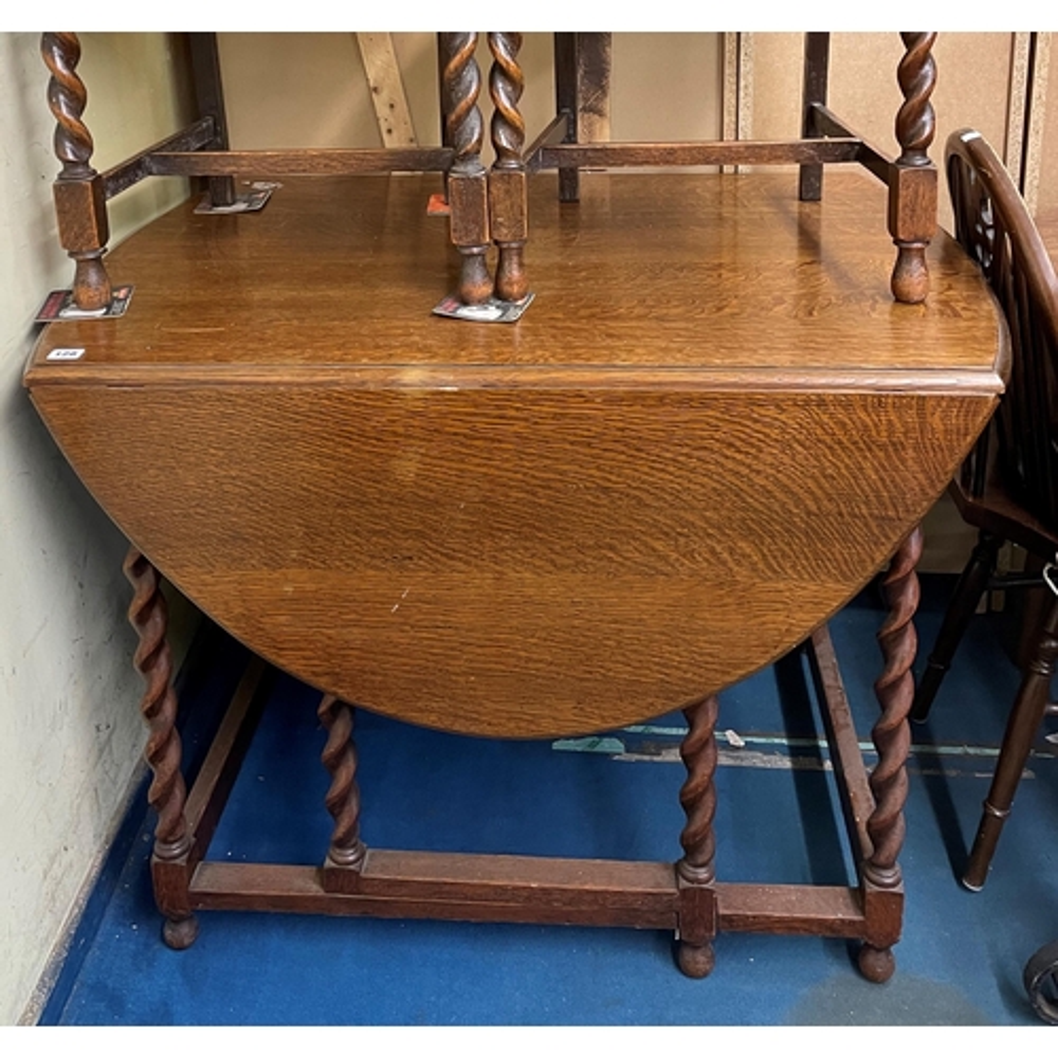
I'd like the distance from the camera to the chair leg at (957, 621). Answer in feet. Format: JSON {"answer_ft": 9.1}
I'd like the distance from the camera to the point at (951, 290). Answer in feet. Format: JSON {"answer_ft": 7.2}
I'd like the distance from the camera to the turned wooden leg at (889, 767). Answer in feet. Format: JSON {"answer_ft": 7.5}
I'd like the distance from the camera to the oak drop leaf table at (525, 502). Answer in feet. Format: JSON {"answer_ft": 6.8}
I'd like the distance from the camera to the point at (24, 303). Answer in feet. Format: JSON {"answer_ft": 7.3}
I'd like the distance from the camera to the point at (775, 538). Answer in feet. Format: JSON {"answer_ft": 6.8}
Depth of the point at (155, 398) from the viewer, in feet? Format: JSON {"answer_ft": 6.8}
Calculate the distance from the chair leg at (957, 621) to the turned wooden leg at (889, 767). Answer in feet. Format: JSON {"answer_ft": 1.8}
